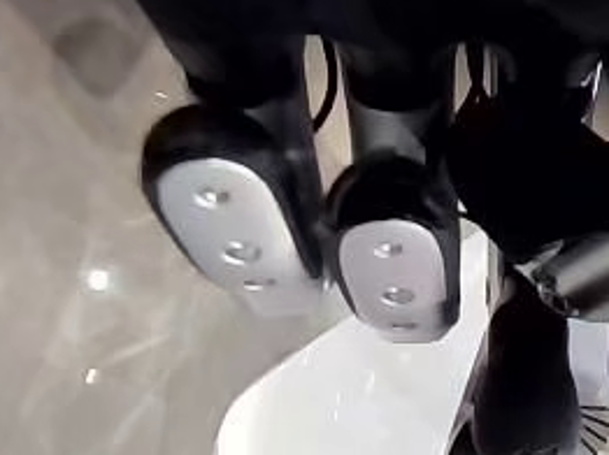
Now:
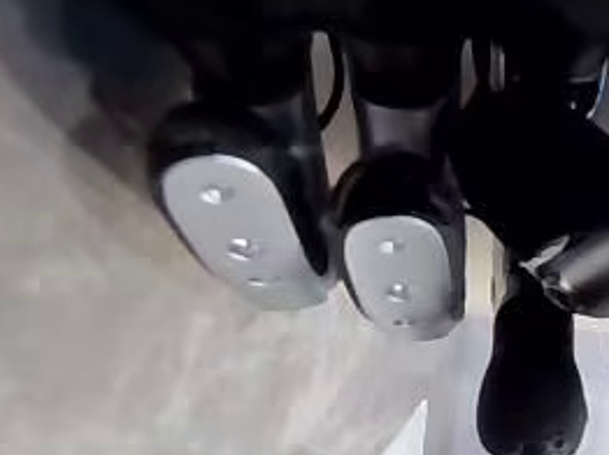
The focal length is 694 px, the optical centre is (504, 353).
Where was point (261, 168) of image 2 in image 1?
on the gripper
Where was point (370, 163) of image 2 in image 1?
on the gripper
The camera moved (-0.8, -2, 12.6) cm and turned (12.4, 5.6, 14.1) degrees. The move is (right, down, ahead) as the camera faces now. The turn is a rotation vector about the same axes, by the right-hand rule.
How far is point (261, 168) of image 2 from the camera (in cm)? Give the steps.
Same point in image 1: it moves with the camera, so can't triangulate
Depth ≈ 8.2 cm
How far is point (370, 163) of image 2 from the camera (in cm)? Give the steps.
Same point in image 1: it moves with the camera, so can't triangulate
Depth ≈ 8.8 cm
